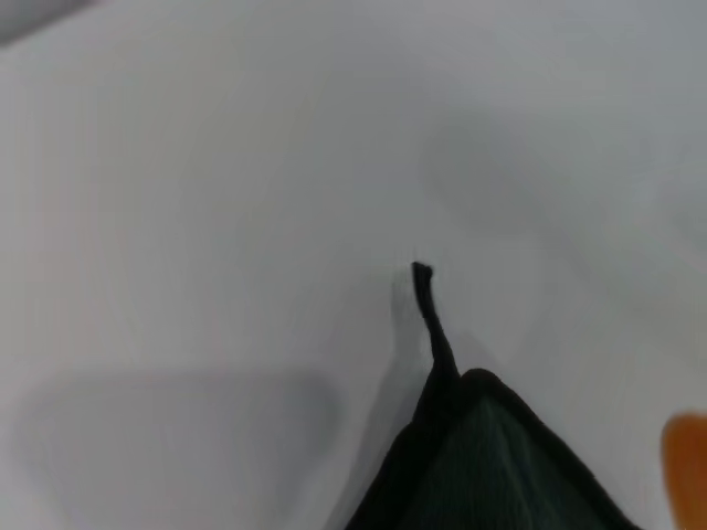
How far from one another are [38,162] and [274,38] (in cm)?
11.6

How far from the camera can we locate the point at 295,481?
228 mm

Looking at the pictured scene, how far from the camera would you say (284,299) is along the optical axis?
25.4cm

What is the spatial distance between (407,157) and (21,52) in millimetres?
167

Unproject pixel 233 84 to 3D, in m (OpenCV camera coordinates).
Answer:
(-0.049, -0.080, 0.293)

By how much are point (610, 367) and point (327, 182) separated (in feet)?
0.437

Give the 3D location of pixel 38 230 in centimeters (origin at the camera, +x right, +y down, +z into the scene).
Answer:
(-11.4, -1.4, 25.2)

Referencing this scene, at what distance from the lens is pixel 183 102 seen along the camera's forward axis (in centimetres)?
28.5

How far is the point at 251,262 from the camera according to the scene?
0.850 feet

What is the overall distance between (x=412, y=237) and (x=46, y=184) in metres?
0.144

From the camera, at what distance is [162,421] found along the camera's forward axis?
230mm

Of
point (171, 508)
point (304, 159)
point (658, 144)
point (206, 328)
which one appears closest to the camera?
point (171, 508)

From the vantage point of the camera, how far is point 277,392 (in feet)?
0.785

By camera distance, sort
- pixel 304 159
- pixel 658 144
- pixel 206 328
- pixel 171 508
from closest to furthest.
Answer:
pixel 171 508, pixel 206 328, pixel 304 159, pixel 658 144

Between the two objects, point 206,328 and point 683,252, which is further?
point 683,252

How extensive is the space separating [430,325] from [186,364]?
9.2cm

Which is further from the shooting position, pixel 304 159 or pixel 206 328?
pixel 304 159

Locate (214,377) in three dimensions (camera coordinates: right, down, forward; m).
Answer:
(-0.046, 0.039, 0.239)

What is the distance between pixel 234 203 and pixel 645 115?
19.7cm

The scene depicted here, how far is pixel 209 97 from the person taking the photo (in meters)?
0.288

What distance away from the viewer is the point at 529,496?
23.1 centimetres

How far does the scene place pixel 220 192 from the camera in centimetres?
27.0

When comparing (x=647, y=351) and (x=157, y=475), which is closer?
(x=157, y=475)
